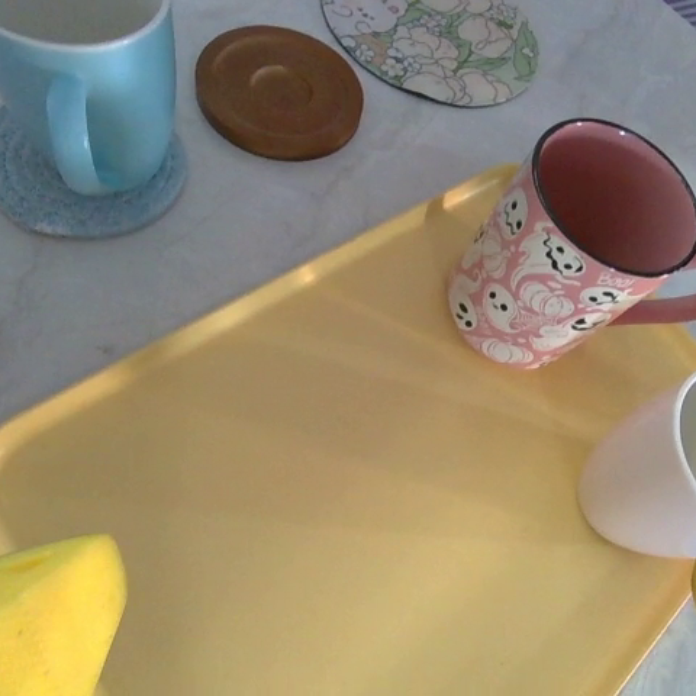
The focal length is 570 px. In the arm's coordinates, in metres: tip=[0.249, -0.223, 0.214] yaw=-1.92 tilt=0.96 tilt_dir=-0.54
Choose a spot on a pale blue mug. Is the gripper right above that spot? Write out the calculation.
Pale blue mug: at (81, 71)
Going straight down, the gripper lands at: (292, 615)
Offset right in the picture ~ -0.111 m
Offset up in the picture ~ 0.191 m
Picture right, in the arm's axes = (cos(yaw), sin(yaw)) = (cos(-1.92), sin(-1.92)) = (-0.342, -0.940)
Picture up, in the arm's axes = (-sin(yaw), cos(yaw)) = (0.940, -0.342)
Move = offset right * picture right + offset up * picture up = -0.111 * (-0.342, -0.940) + 0.191 * (0.940, -0.342) = (0.218, 0.039) m
Goal = tip + move = (0.249, -0.223) + (0.218, 0.039) = (0.467, -0.184) m
Distance to move = sqrt(0.218**2 + 0.039**2) = 0.221 m
Lined up (within 0.02 m)? 0.221 >= 0.02, so no
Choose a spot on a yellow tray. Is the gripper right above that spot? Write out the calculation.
Yellow tray: at (329, 492)
Going straight down, the gripper lands at: (292, 615)
Offset right in the picture ~ 0.014 m
Offset up in the picture ~ 0.056 m
Picture right, in the arm's axes = (cos(yaw), sin(yaw)) = (cos(-1.92), sin(-1.92)) = (-0.342, -0.940)
Picture up, in the arm's axes = (-sin(yaw), cos(yaw)) = (0.940, -0.342)
Move = offset right * picture right + offset up * picture up = 0.014 * (-0.342, -0.940) + 0.056 * (0.940, -0.342) = (0.048, -0.032) m
Goal = tip + move = (0.249, -0.223) + (0.048, -0.032) = (0.297, -0.255) m
Distance to move = sqrt(0.048**2 + (-0.032)**2) = 0.058 m
Lined up (within 0.02 m)? 0.058 >= 0.02, so no
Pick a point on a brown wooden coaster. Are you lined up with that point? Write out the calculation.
Brown wooden coaster: at (277, 93)
Going straight down, the gripper lands at: (292, 615)
Offset right in the picture ~ -0.039 m
Offset up in the picture ~ 0.309 m
Picture right, in the arm's axes = (cos(yaw), sin(yaw)) = (cos(-1.92), sin(-1.92)) = (-0.342, -0.940)
Picture up, in the arm's axes = (-sin(yaw), cos(yaw)) = (0.940, -0.342)
Move = offset right * picture right + offset up * picture up = -0.039 * (-0.342, -0.940) + 0.309 * (0.940, -0.342) = (0.304, -0.069) m
Goal = tip + move = (0.249, -0.223) + (0.304, -0.069) = (0.553, -0.292) m
Distance to move = sqrt(0.304**2 + (-0.069)**2) = 0.312 m
Lined up (within 0.02 m)? 0.312 >= 0.02, so no
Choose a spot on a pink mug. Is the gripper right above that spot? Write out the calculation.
Pink mug: at (596, 221)
Going straight down, the gripper lands at: (292, 615)
Offset right in the picture ~ 0.138 m
Offset up in the picture ~ 0.191 m
Picture right, in the arm's axes = (cos(yaw), sin(yaw)) = (cos(-1.92), sin(-1.92)) = (-0.342, -0.940)
Picture up, in the arm's axes = (-sin(yaw), cos(yaw)) = (0.940, -0.342)
Move = offset right * picture right + offset up * picture up = 0.138 * (-0.342, -0.940) + 0.191 * (0.940, -0.342) = (0.132, -0.195) m
Goal = tip + move = (0.249, -0.223) + (0.132, -0.195) = (0.381, -0.418) m
Distance to move = sqrt(0.132**2 + (-0.195)**2) = 0.235 m
Lined up (within 0.02 m)? 0.235 >= 0.02, so no
